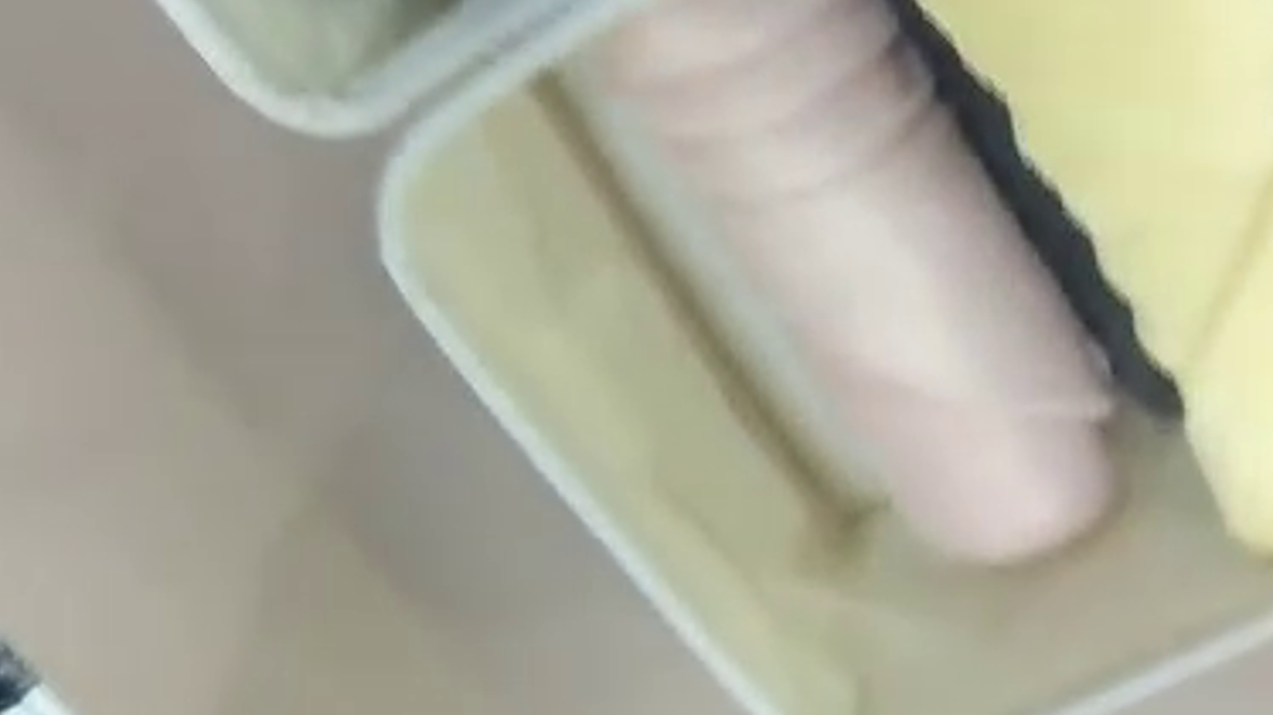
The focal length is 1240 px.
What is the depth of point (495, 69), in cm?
23.3
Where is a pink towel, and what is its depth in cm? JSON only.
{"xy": [777, 83], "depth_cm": 29.7}
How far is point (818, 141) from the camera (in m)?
0.304
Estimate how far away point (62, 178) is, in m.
0.390
